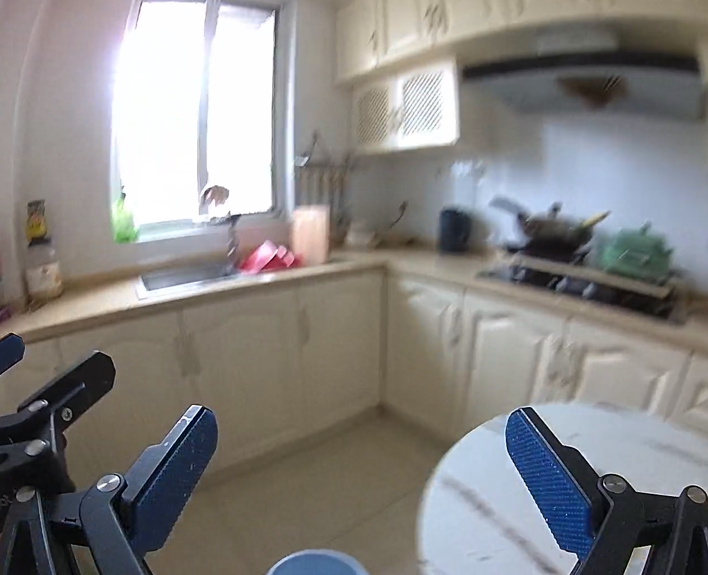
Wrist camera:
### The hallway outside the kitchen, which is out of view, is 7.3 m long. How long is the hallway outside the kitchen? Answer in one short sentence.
The hallway is 7.3 m long.

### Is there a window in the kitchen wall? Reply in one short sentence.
Yes, there is a bright window in the wall.

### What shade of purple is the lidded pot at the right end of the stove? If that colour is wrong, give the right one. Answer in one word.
Green

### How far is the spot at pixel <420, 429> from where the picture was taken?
About 1.50 meters.

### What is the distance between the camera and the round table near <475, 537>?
Approximately 0.29 meters.

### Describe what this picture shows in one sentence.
A kitchen with cream cabinets, a sink below a bright window, cookware on a stove under a range hood, and black and blue gripper fingers in front of a white marbled table.

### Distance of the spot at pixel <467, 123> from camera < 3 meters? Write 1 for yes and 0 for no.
1

